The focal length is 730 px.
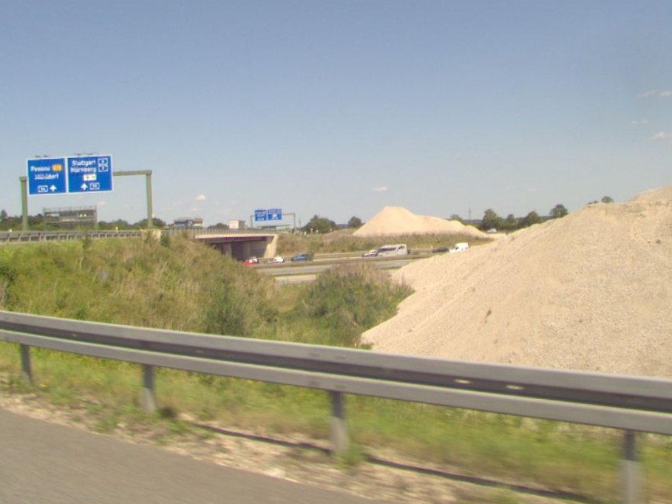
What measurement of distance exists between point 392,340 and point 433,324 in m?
6.20

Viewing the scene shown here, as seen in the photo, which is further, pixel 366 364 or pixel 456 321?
pixel 366 364

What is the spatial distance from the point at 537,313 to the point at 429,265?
3238cm

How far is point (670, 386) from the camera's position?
23.6 metres

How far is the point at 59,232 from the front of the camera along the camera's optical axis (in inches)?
2425

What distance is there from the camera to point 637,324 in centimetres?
2651

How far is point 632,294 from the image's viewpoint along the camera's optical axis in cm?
2798

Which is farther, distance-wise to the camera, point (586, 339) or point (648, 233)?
point (648, 233)

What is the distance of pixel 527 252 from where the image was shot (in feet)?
119

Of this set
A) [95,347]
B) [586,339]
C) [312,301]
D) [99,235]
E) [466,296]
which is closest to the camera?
[95,347]

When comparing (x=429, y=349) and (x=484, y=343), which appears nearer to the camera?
(x=484, y=343)

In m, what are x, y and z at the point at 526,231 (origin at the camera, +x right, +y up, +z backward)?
(11.44, 1.19, -43.52)

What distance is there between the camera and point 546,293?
31170mm

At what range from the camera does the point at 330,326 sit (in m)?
52.0

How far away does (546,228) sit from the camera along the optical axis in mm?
39057

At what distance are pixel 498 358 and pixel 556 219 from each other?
12.9 metres

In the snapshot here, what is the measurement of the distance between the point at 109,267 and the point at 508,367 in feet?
113

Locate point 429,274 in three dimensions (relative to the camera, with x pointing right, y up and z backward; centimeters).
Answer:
(767, -175, -5962)

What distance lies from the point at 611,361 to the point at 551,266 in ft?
25.2

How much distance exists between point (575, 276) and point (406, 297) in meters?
22.1

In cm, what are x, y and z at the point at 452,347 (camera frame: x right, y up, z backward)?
(511, -402, -3208)

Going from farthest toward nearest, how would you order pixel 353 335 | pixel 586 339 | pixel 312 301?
pixel 312 301, pixel 353 335, pixel 586 339

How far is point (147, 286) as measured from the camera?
54.7 meters
